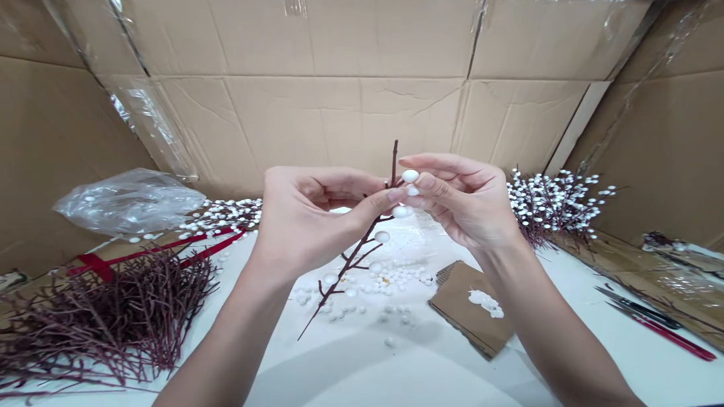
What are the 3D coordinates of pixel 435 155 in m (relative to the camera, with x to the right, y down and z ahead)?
(0.050, -0.044, 0.143)

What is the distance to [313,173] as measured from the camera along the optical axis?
0.398 ft

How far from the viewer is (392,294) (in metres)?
0.348

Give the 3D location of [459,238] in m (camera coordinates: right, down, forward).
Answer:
(0.083, 0.040, 0.175)

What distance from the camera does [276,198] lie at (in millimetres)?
117

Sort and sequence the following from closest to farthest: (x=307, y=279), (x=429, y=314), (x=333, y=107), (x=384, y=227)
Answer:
(x=429, y=314), (x=307, y=279), (x=384, y=227), (x=333, y=107)

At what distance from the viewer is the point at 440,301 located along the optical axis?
32.2 centimetres

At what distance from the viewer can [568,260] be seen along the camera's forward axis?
1.324 ft

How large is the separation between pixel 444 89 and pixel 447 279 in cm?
56.0

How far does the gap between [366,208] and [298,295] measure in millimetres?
321

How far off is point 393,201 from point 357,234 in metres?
0.042

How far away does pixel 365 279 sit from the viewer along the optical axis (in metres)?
0.378

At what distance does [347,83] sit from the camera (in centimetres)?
50.4

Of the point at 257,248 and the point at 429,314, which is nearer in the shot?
the point at 257,248

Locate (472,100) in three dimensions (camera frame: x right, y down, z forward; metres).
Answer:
(0.275, -0.339, 0.515)

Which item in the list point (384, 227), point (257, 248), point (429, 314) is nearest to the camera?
point (257, 248)

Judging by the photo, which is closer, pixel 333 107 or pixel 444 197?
pixel 444 197

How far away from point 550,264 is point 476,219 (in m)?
0.420

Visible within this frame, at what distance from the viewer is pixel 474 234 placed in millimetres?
153

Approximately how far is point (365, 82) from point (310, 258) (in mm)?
569

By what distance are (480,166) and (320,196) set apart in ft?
0.398

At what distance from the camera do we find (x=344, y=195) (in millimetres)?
164

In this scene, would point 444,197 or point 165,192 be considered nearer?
point 444,197
